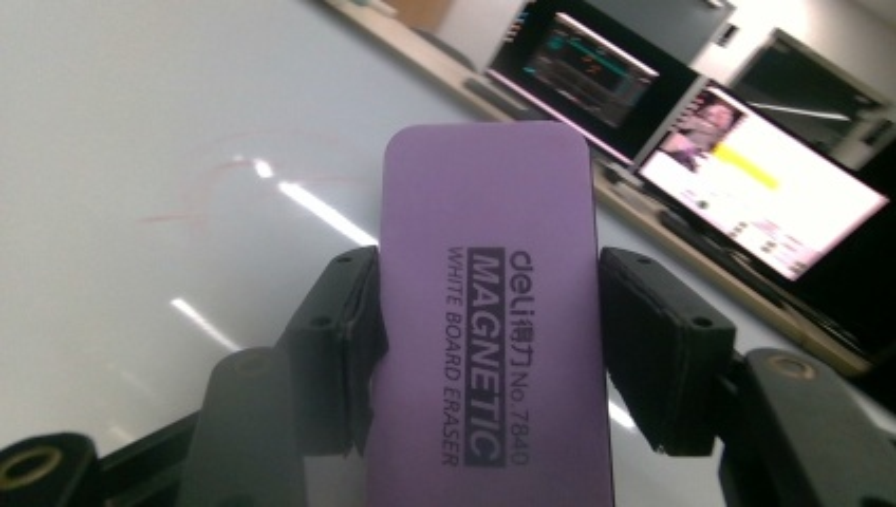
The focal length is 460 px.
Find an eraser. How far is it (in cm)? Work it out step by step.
Pixel: (489, 436)
Edge pixels: (383, 314), (596, 314)
Size in pixels = 596 - 383 = 213 px
True size ≈ 4.3 cm
Distance = focal length × true size / size in pixels = 460 × 4.3 / 213 = 9.3 cm
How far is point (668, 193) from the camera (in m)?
1.454
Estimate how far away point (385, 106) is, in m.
0.142
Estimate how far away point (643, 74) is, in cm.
139.6
